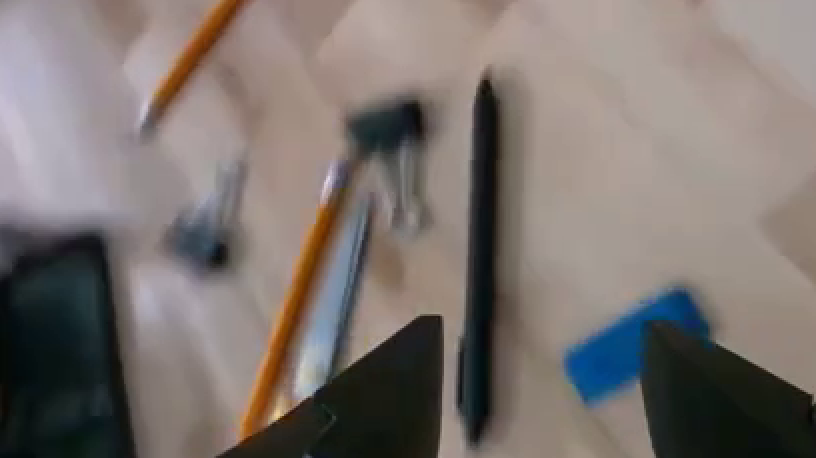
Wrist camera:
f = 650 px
> Along the gripper's pointing direction, would the small black clip at pixel x=389, y=135 lie beyond a 0.1 m advance?
yep
> Operator question: is the small black clip at pixel x=389, y=135 to the gripper's left in this view?
yep
